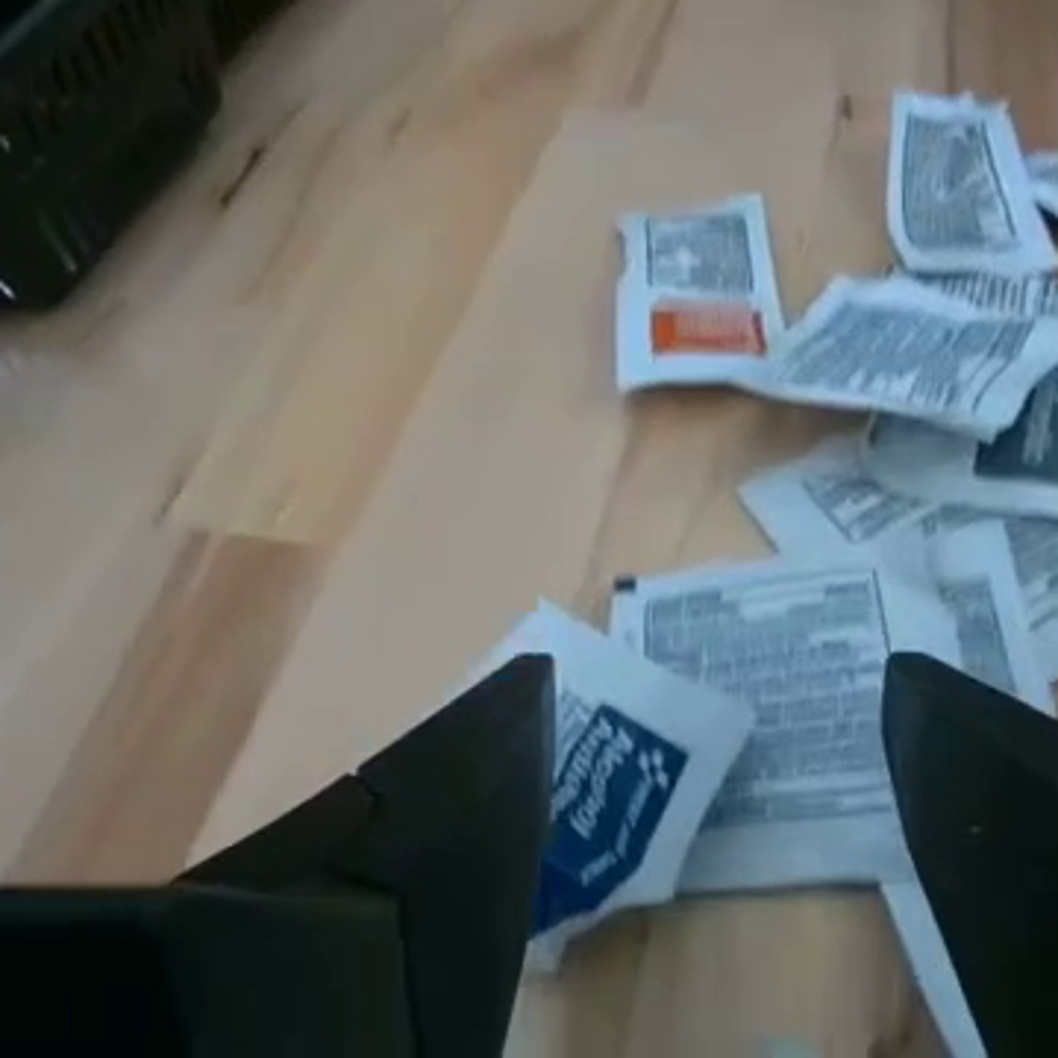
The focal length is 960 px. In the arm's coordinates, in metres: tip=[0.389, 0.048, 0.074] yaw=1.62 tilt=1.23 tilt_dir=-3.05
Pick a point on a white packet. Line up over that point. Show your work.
White packet: at (794, 692)
Spot straight below the gripper: (738, 810)
Offset right in the picture ≈ 0.010 m
Offset up in the picture ≈ 0.016 m
Picture right, in the arm's axes = (cos(yaw), sin(yaw)) = (cos(1.62), sin(1.62)) = (-0.049, 0.999)
Picture up, in the arm's axes = (-sin(yaw), cos(yaw)) = (-0.999, -0.049)
Move = offset right × picture right + offset up × picture up = 0.010 × (-0.049, 0.999) + 0.016 × (-0.999, -0.049) = (-0.016, 0.009) m
New position = tip + move = (0.389, 0.048) + (-0.016, 0.009) = (0.373, 0.057) m
Length of the move = √((-0.016)² + 0.009²) = 0.018 m
Lined up before moving (within 0.02 m)? 0.018 < 0.02, so yes
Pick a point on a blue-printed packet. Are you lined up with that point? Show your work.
Blue-printed packet: at (609, 792)
Spot straight below the gripper: (738, 810)
Offset right in the picture ≈ -0.017 m
Offset up in the picture ≈ 0.004 m
Picture right, in the arm's axes = (cos(yaw), sin(yaw)) = (cos(1.62), sin(1.62)) = (-0.049, 0.999)
Picture up, in the arm's axes = (-sin(yaw), cos(yaw)) = (-0.999, -0.049)
Move = offset right × picture right + offset up × picture up = -0.017 × (-0.049, 0.999) + 0.004 × (-0.999, -0.049) = (-0.003, -0.017) m
New position = tip + move = (0.389, 0.048) + (-0.003, -0.017) = (0.386, 0.031) m
Length of the move = √((-0.003)² + (-0.017)²) = 0.017 m
Lined up (within 0.02 m)? 0.017 < 0.02, so yes
